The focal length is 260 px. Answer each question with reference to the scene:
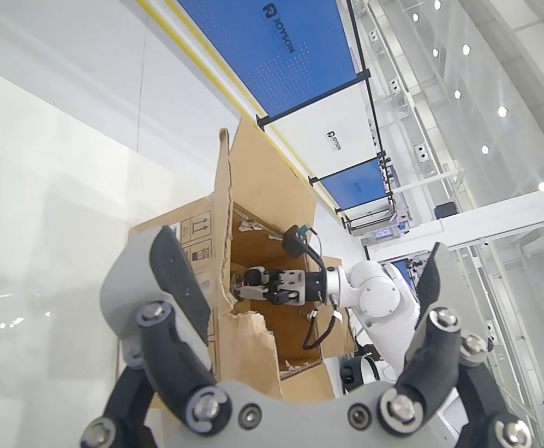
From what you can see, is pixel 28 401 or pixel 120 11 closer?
pixel 28 401

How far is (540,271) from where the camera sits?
5.875 metres

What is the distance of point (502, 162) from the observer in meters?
6.246

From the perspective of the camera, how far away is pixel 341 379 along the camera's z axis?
8.557 feet

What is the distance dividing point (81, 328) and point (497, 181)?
28.711 ft

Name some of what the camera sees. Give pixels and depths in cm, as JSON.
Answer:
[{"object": "box", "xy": [256, 251], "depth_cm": 55.6}]

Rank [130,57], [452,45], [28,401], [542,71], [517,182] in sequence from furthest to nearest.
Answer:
[452,45] → [517,182] → [542,71] → [130,57] → [28,401]

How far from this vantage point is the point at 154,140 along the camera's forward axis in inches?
55.41

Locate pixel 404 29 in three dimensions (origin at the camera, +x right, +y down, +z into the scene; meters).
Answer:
(4.153, -6.268, 7.806)

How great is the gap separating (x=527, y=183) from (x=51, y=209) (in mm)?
8469

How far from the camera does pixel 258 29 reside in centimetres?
187.4

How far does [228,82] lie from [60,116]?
88.84 inches

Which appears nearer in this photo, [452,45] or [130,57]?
[130,57]

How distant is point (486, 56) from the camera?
6276mm

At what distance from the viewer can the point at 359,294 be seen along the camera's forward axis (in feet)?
1.430

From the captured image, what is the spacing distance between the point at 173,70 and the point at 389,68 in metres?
8.278

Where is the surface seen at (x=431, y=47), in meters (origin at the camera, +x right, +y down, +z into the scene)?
(4.875, -5.492, 7.429)

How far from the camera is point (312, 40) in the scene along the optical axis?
6.370 feet
